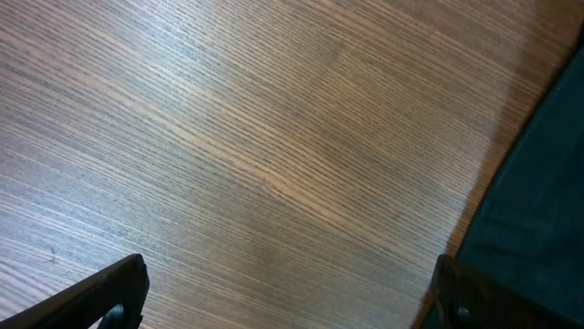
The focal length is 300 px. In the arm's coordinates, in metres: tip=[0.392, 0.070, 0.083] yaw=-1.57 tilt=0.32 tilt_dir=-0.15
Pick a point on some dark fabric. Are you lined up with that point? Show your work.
Dark fabric: pixel (522, 247)
Going straight down, the gripper lands at: (283, 197)
Error right in the image ≈ 0.167 m
Error up in the image ≈ -0.037 m
Image right, in the arm's axes = (cos(yaw), sin(yaw)) = (cos(-1.57), sin(-1.57)) = (0.001, -1.000)
Image up, in the arm's axes = (-sin(yaw), cos(yaw)) = (1.000, 0.001)
Move = error right × image right + error up × image up = 0.167 × (0.001, -1.000) + (-0.037) × (1.000, 0.001) = (-0.037, -0.167) m
New position = tip + move = (0.392, 0.070) + (-0.037, -0.167) = (0.355, -0.097) m
Distance to move = √((-0.037)² + (-0.167)²) = 0.171 m
Lined up (within 0.02 m)? 0.171 ≥ 0.02, so no
